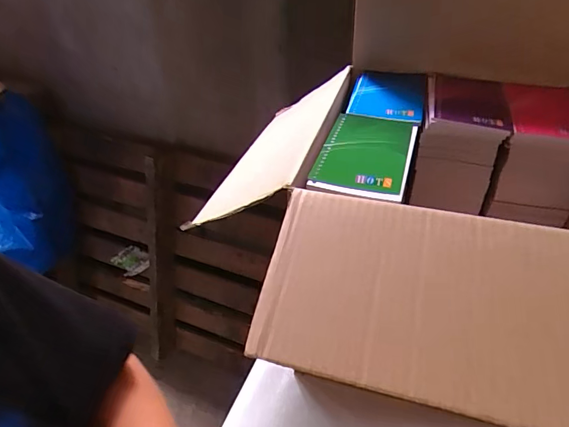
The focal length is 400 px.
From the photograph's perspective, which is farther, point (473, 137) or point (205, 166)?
point (205, 166)

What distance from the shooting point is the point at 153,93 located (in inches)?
45.91

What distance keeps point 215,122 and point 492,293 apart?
3.268ft

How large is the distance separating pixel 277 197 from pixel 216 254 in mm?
326

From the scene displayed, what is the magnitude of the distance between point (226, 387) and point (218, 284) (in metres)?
0.374

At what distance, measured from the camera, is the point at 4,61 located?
1113 millimetres

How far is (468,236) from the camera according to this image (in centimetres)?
28.8

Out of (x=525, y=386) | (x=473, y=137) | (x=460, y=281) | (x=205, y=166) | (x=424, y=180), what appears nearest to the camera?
(x=525, y=386)

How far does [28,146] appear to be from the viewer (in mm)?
1206

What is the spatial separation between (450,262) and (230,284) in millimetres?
1019

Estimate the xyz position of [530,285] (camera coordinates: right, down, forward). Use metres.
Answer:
(0.165, 0.048, 0.270)

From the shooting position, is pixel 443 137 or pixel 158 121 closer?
pixel 443 137

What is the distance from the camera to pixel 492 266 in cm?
27.6

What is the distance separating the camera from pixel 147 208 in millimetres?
1261

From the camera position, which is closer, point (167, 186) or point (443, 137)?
point (443, 137)

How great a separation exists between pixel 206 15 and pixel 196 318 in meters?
0.912

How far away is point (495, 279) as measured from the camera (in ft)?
0.892

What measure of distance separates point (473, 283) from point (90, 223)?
51.91 inches

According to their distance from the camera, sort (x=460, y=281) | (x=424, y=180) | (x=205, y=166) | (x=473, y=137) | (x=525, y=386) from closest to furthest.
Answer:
(x=525, y=386)
(x=460, y=281)
(x=473, y=137)
(x=424, y=180)
(x=205, y=166)

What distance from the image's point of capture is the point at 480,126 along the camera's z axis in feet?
1.348

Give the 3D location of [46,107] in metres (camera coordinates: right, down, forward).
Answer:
(-0.711, -0.315, 1.184)

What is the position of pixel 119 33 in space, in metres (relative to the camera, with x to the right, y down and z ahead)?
(-0.456, -0.496, 1.092)

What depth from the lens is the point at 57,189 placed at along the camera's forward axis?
1.265 m
